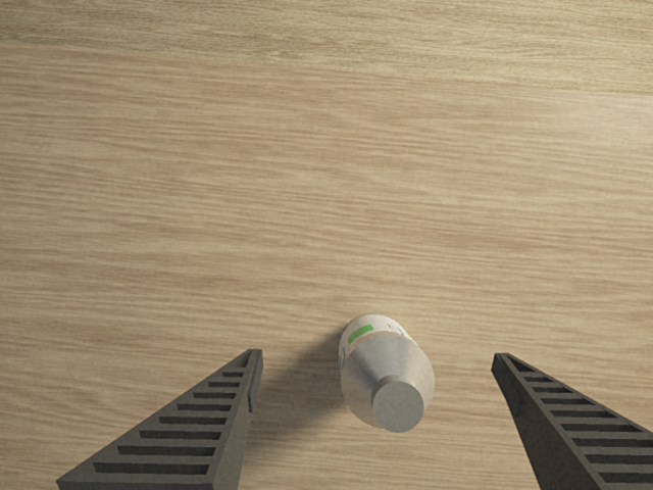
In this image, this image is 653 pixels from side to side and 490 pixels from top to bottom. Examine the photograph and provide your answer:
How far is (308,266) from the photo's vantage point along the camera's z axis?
38.3 cm

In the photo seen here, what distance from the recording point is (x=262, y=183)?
384 millimetres

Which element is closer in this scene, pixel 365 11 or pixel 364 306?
pixel 364 306

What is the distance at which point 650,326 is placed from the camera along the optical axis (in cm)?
37.7

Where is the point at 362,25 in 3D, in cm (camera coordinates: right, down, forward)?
(12.0, -73.0, 132.9)

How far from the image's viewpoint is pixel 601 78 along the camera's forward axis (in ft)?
4.315

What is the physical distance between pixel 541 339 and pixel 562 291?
50mm

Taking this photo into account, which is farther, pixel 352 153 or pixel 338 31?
pixel 338 31

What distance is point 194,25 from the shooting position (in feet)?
4.386

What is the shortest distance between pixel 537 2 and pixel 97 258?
1542 millimetres

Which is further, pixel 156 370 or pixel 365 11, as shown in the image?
pixel 365 11

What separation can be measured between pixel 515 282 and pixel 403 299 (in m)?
0.108

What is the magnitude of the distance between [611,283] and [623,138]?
0.138 meters

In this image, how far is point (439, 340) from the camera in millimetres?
380

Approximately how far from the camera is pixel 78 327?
385 mm

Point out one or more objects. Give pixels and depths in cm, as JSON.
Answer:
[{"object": "bottle", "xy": [384, 373], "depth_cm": 25.3}]

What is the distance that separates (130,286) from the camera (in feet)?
1.263

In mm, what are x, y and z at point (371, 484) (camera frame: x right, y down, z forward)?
(43, 227, 379)
